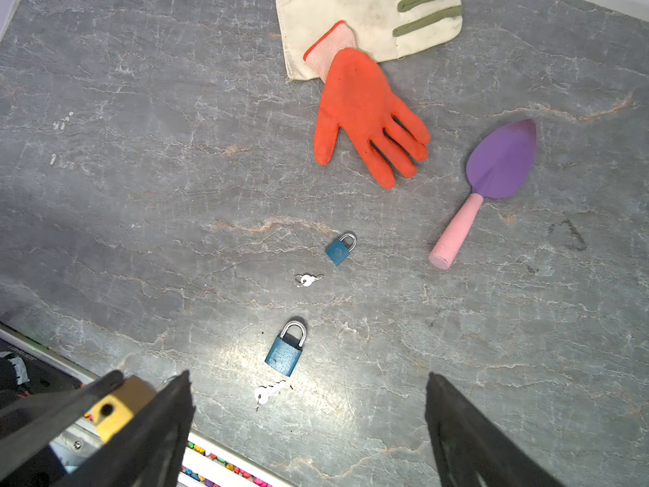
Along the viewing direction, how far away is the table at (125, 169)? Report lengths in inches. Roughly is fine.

roughly 15 inches

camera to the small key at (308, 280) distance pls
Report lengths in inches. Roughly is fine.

roughly 14 inches

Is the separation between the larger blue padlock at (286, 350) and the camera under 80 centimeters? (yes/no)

yes

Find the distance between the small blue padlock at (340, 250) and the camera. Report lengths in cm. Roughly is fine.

roughly 36 centimeters

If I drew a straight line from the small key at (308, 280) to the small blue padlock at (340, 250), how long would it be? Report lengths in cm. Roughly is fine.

roughly 6 centimeters

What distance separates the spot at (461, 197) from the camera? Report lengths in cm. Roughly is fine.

roughly 37 centimeters

